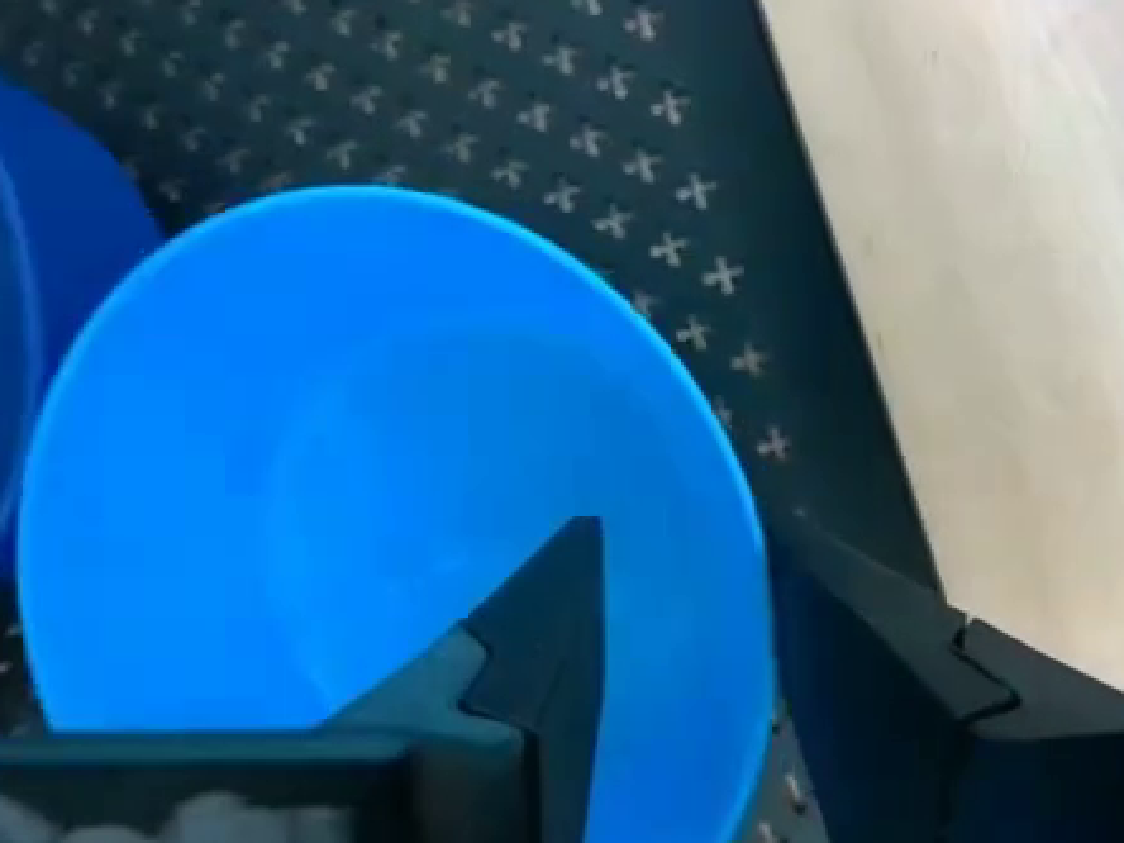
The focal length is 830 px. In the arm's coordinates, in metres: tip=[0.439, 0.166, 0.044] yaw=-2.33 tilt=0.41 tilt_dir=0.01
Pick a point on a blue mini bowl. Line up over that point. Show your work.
Blue mini bowl: at (368, 451)
Spot straight below the gripper: (753, 507)
Gap right in the image ≈ -0.067 m
Gap up in the image ≈ 0.010 m
Image right, in the arm's axes = (cos(yaw), sin(yaw)) = (cos(-2.33), sin(-2.33)) = (-0.688, -0.725)
Image up, in the arm's axes = (-sin(yaw), cos(yaw)) = (0.725, -0.688)
Move = gap right · image right + gap up · image up = -0.067 · (-0.688, -0.725) + 0.010 · (0.725, -0.688) = (0.053, 0.042) m
New position = tip + move = (0.439, 0.166) + (0.053, 0.042) = (0.492, 0.208) m
Distance to move = √(0.053² + 0.042²) = 0.068 m
Lined up already (within 0.02 m)? 0.068 ≥ 0.02, so no
